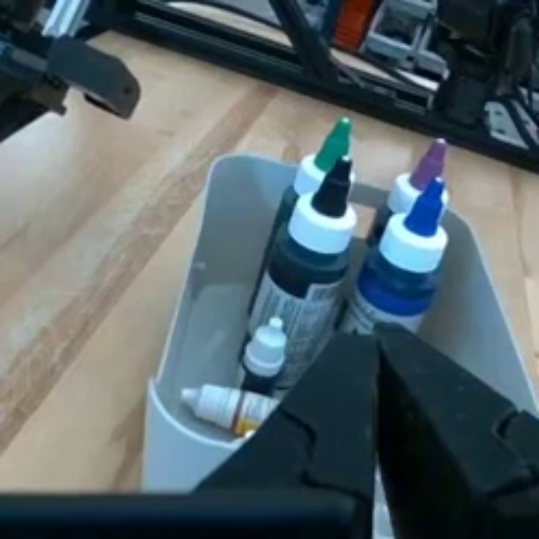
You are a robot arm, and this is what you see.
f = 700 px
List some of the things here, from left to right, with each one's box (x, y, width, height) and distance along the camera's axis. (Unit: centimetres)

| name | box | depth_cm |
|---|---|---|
| black-capped bottle | [249, 158, 108, 232] | 30.1 |
| blue-capped bottle | [340, 178, 108, 155] | 30.3 |

